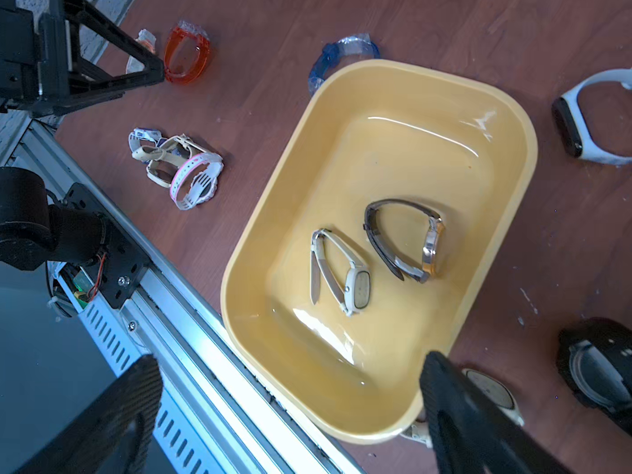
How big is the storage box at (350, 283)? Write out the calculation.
True size ~ 24.5 cm
Edge pixels: (292, 403), (453, 74)
Size in the image = sqrt((453 - 292)**2 + (403 - 74)**2) = 366 px
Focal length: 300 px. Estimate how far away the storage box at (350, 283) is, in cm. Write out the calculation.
Distance from the camera = focal length * true size / size in the image = 300 * 24.5 / 366 = 20.1 cm
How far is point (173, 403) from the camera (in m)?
0.31
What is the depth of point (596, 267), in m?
0.22
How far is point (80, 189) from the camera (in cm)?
42.8
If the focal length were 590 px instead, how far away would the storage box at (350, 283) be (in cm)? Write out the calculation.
Distance from the camera = focal length * true size / size in the image = 590 * 24.5 / 366 = 39.5 cm
